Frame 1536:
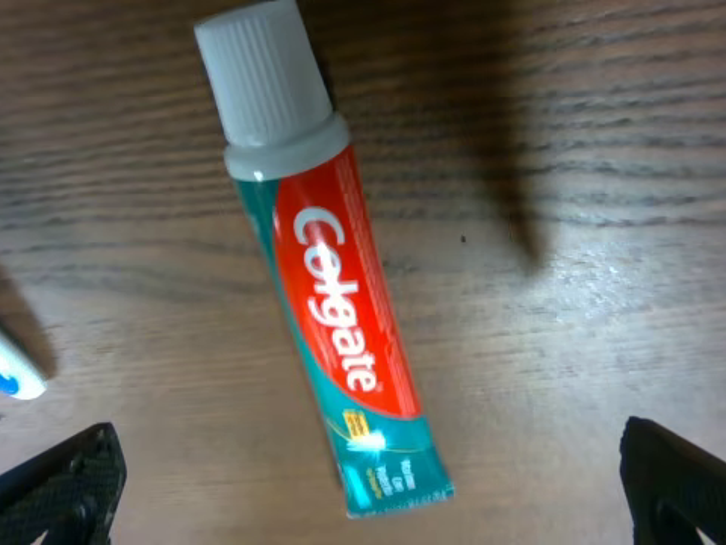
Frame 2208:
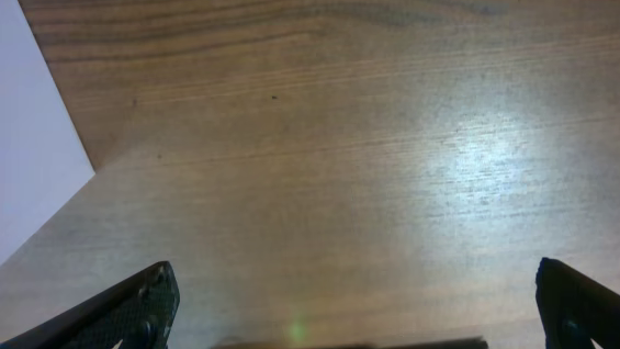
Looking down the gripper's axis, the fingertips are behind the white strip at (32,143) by 101mm.
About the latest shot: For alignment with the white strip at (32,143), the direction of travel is left.
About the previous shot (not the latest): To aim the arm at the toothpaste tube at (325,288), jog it 6mm to the left and 31mm up.
